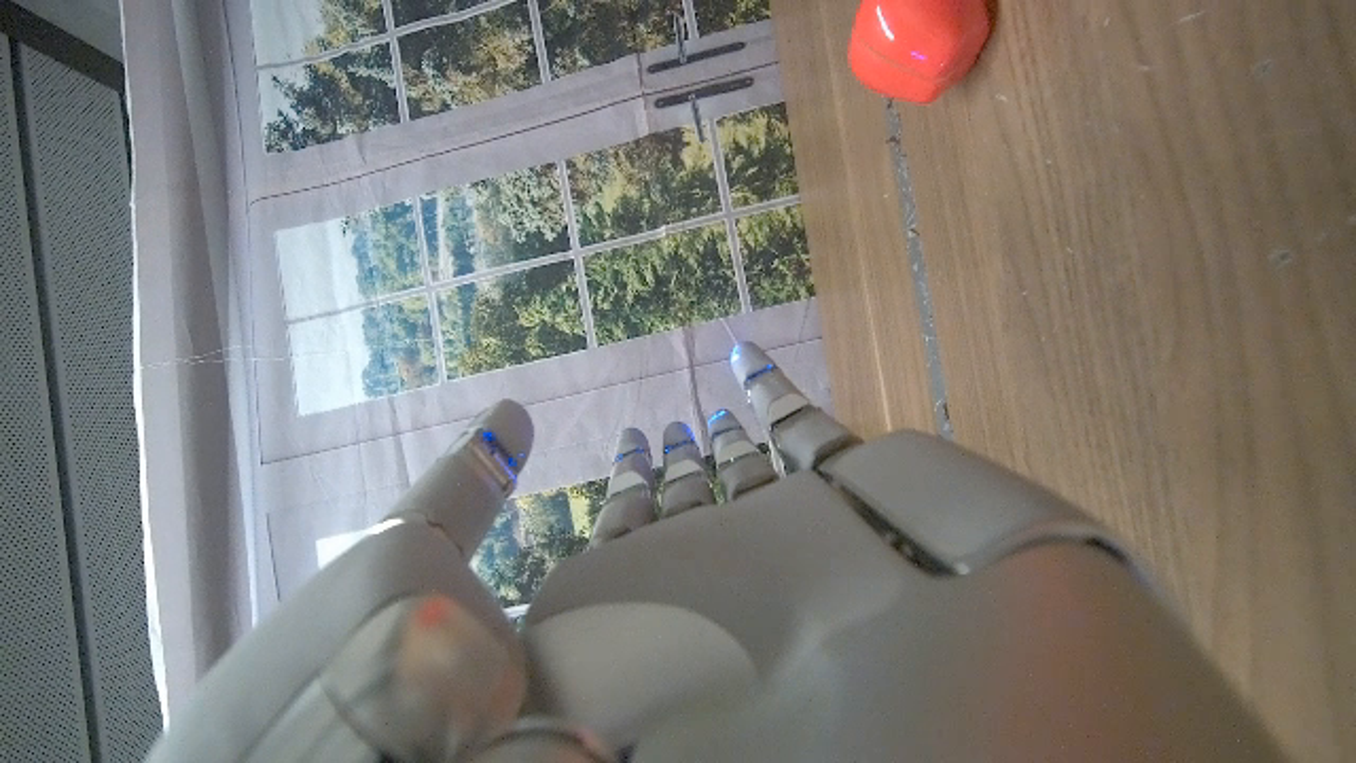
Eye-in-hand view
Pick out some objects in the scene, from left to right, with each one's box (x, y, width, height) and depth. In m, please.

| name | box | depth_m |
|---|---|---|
| window print curtain | [127, 0, 701, 712] | 0.624 |
| red plastic object | [850, 0, 142, 104] | 0.220 |

